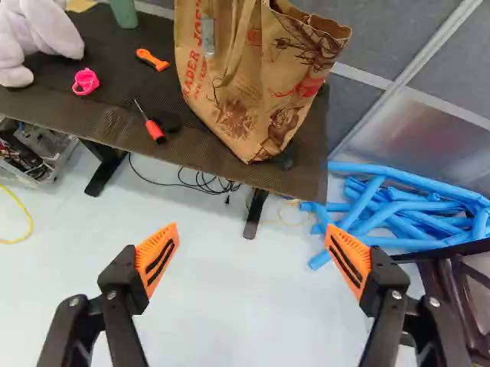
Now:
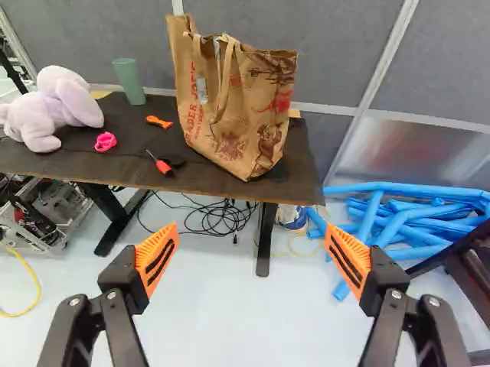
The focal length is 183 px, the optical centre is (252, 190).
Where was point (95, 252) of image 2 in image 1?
[85, 192]
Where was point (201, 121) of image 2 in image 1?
[203, 77]
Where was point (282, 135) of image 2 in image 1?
[298, 120]
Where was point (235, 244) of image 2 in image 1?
[227, 204]
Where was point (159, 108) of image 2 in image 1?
[154, 36]
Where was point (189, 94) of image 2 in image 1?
[191, 35]
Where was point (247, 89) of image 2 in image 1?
[268, 62]
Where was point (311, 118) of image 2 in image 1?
[336, 83]
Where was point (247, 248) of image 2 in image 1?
[238, 209]
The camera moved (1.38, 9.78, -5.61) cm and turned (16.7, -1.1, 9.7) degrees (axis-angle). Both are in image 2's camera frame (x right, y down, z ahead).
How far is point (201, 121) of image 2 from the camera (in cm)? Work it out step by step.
In image 1: (203, 77)
Lens distortion: small
With the camera's turn undone = (203, 77) rotated by (-16.7, 1.1, -9.7) degrees = (200, 149)
Parallax in y = 149 - 121 = 28 px
Pixels from centre = 149 - 190 = -41 px
Depth = (focal length * move down - pixels from centre * move ahead) / parallax = (183 * 9.78 - (-41) * (-5.61)) / 28 = (1789.74 - 230.01) / 28 = 1559.73 / 28 = 55.7 cm
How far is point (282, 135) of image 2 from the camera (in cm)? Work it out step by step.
In image 1: (298, 120)
Lens distortion: small
With the camera's turn undone = (298, 120) rotated by (-16.7, 1.1, -9.7) degrees = (291, 170)
Parallax in y = 170 - 135 = 35 px
Pixels from centre = 170 - 190 = -20 px
Depth = (focal length * move down - pixels from centre * move ahead) / parallax = (183 * 9.78 - (-20) * (-5.61)) / 35 = (1789.74 - 112.2) / 35 = 1677.54 / 35 = 47.9 cm
